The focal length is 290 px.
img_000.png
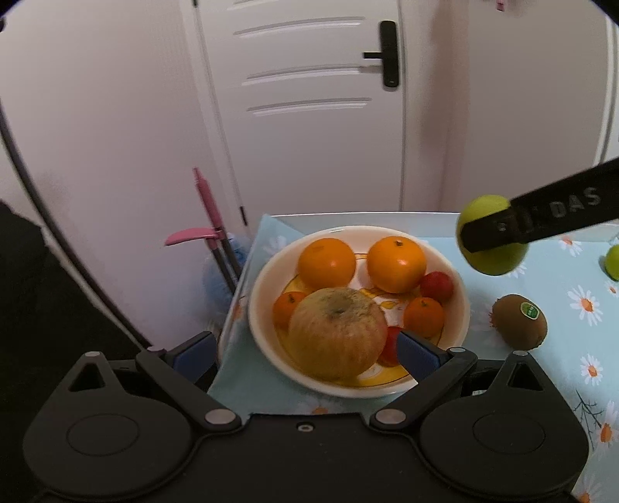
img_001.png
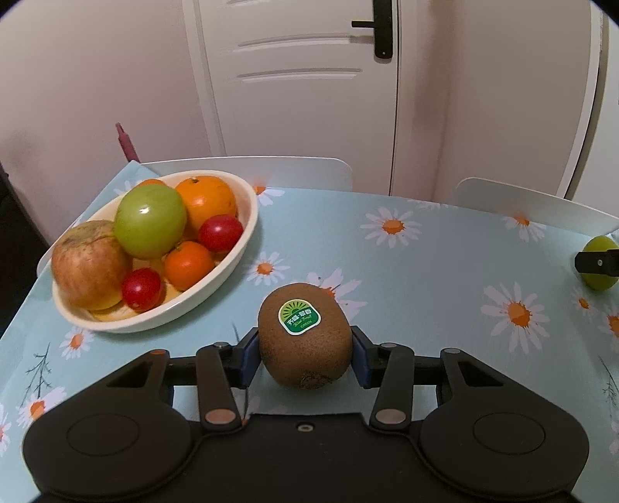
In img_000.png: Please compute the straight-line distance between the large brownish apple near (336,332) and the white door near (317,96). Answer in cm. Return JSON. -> {"answer_cm": 108.9}
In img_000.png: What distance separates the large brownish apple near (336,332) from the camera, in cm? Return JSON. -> {"answer_cm": 18.9}
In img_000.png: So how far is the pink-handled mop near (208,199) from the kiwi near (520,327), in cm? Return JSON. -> {"answer_cm": 47.0}
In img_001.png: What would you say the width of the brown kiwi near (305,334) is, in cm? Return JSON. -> {"answer_cm": 4.2}
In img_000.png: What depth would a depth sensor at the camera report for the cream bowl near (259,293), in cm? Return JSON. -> {"answer_cm": 27.2}
